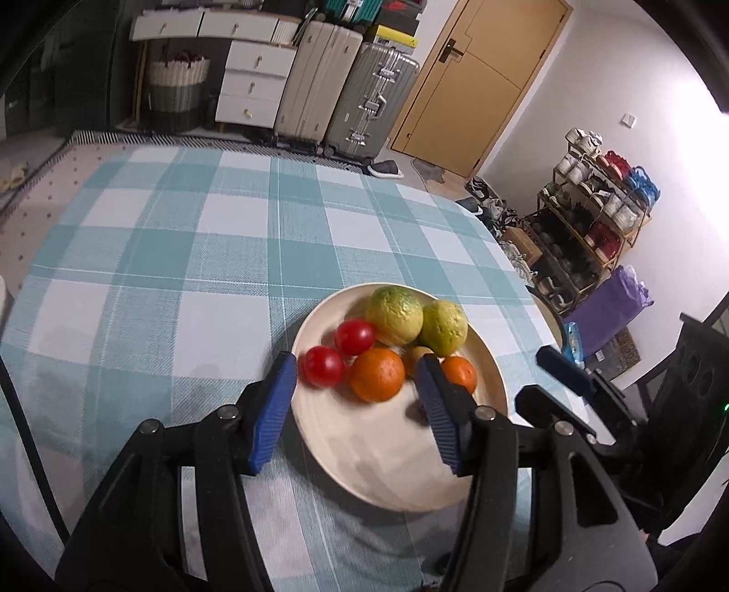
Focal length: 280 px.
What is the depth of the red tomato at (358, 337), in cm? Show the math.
Real size ≈ 3.0 cm
Edge pixels: (334, 337), (375, 337)
Size in the image = 375 − 334 = 41 px
Depth = focal length × real size ÷ size in the image = 280 × 3.0 ÷ 41 = 20.5 cm
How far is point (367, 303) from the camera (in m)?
0.251
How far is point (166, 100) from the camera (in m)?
0.975
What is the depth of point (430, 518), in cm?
15.1
